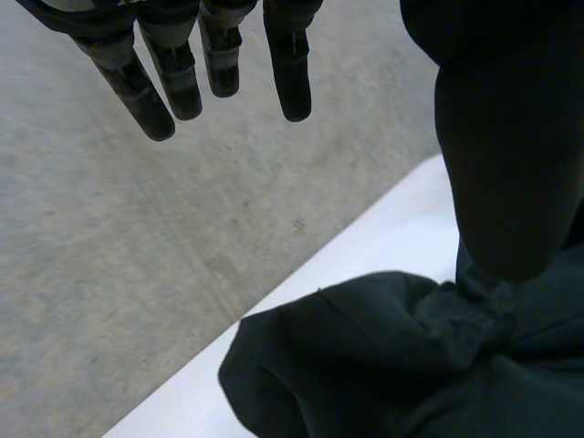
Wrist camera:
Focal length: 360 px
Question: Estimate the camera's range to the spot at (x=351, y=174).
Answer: 32.0 in.

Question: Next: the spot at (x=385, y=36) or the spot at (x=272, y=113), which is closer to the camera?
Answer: The spot at (x=272, y=113).

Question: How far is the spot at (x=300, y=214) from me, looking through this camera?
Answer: 29.0 in.

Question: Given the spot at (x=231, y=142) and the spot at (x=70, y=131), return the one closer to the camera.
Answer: The spot at (x=70, y=131).

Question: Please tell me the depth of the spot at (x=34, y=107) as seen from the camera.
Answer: 20.0 in.

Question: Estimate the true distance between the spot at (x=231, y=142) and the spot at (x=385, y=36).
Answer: 20.5 in.

